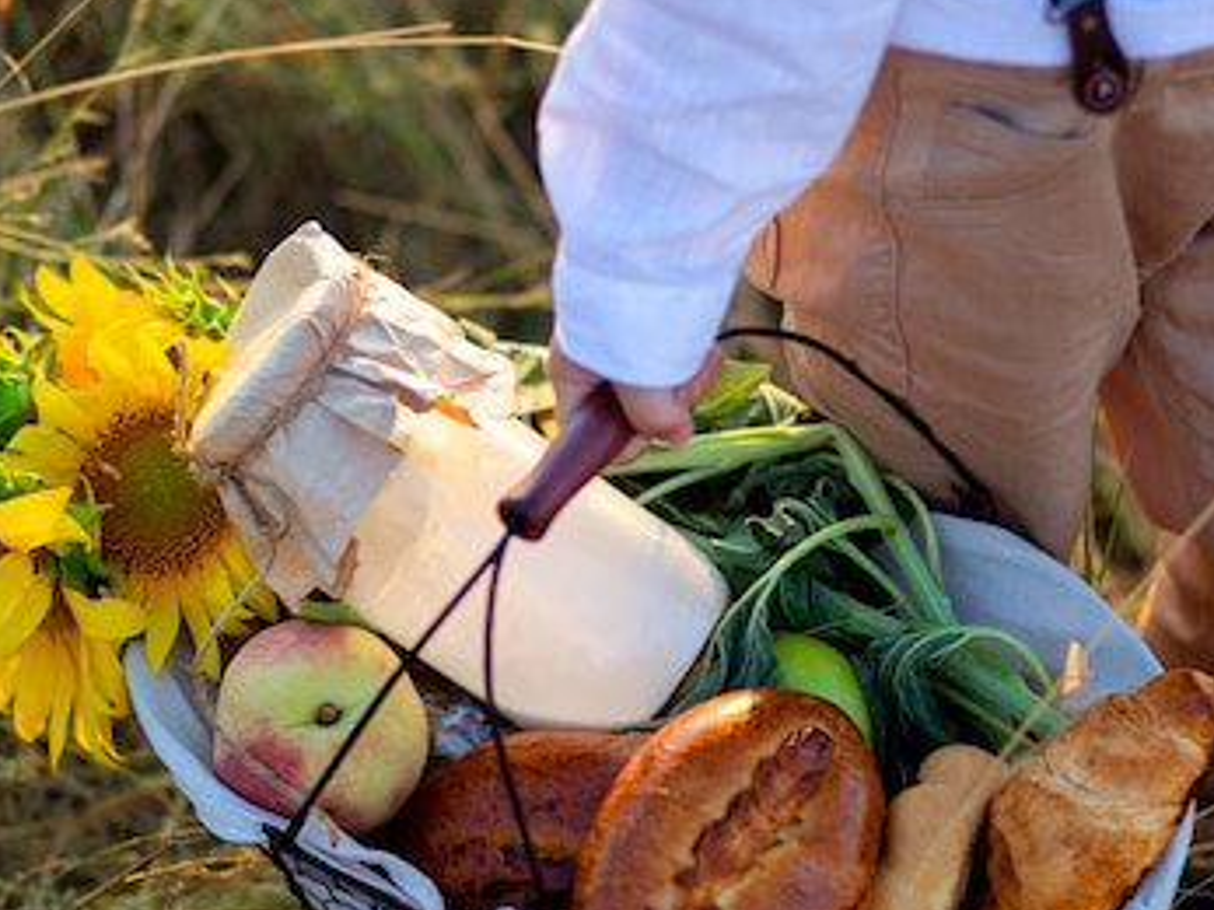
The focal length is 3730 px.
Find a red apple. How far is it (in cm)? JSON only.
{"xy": [316, 722], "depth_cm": 143.8}
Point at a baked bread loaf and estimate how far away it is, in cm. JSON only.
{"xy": [718, 890], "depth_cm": 134.2}
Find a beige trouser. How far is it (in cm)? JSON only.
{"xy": [1163, 344], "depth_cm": 155.8}
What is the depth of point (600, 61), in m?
1.298
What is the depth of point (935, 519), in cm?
154.2
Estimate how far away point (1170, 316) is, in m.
1.544
